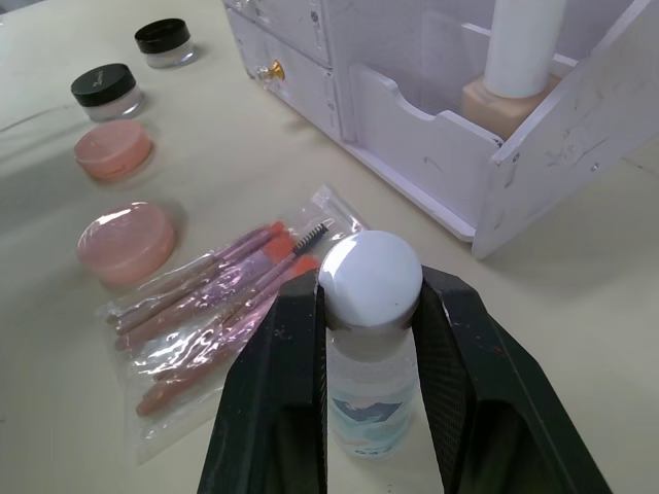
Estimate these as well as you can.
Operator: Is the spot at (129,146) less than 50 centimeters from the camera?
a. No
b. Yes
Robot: b. Yes
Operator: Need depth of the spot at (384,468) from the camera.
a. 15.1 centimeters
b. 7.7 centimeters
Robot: a. 15.1 centimeters
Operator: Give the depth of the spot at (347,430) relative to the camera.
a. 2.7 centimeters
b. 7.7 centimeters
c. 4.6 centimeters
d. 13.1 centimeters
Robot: d. 13.1 centimeters
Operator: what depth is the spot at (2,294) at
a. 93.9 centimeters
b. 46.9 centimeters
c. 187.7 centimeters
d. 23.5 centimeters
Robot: d. 23.5 centimeters
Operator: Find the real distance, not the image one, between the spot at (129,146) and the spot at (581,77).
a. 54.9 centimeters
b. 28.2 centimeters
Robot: b. 28.2 centimeters
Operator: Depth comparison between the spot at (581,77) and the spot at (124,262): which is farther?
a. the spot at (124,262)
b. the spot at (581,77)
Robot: a. the spot at (124,262)
